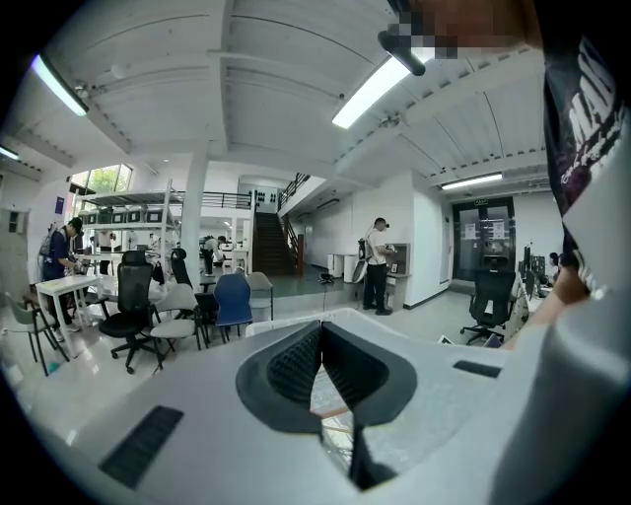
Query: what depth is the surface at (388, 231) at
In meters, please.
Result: ~3.05 meters
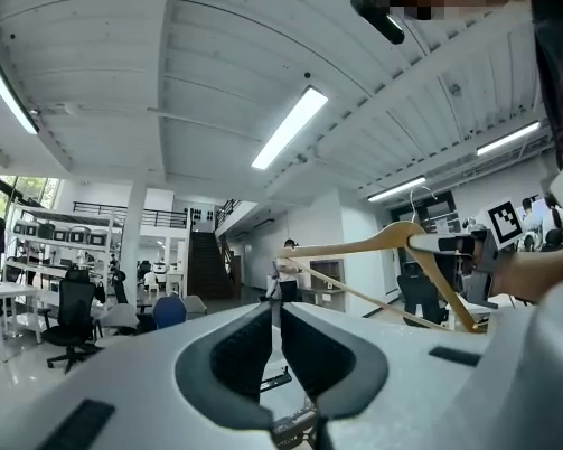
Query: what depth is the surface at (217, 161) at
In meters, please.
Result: ~2.49 meters
